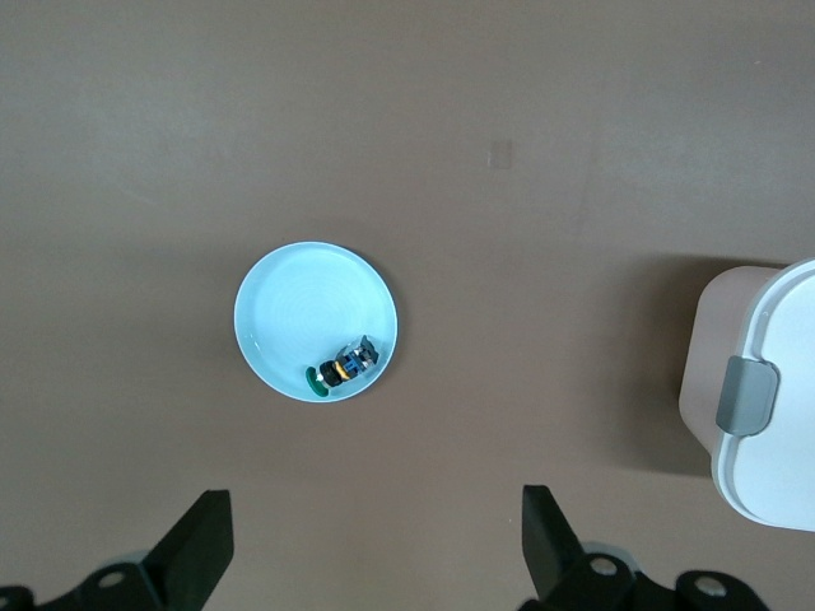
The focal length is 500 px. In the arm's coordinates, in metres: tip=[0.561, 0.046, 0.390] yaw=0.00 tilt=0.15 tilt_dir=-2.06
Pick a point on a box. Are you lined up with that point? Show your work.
Box: at (776, 414)
Going straight down, the gripper lands at: (428, 287)
Gap right in the picture ≈ 0.287 m
Gap up in the picture ≈ -0.077 m
Picture right, in the arm's axes = (cos(yaw), sin(yaw)) = (cos(0.00), sin(0.00)) = (1.000, 0.000)
Picture up, in the arm's axes = (-sin(yaw), cos(yaw)) = (0.000, 1.000)
Move = gap right * picture right + gap up * picture up = 0.287 * (1.000, 0.000) + (-0.077) * (0.000, 1.000) = (0.287, -0.077) m
Goal = tip + move = (0.561, 0.046) + (0.287, -0.077) = (0.848, -0.031) m
Distance to move = sqrt(0.287^2 + (-0.077)^2) = 0.297 m
Lined up (within 0.02 m)? 0.297 >= 0.02, so no
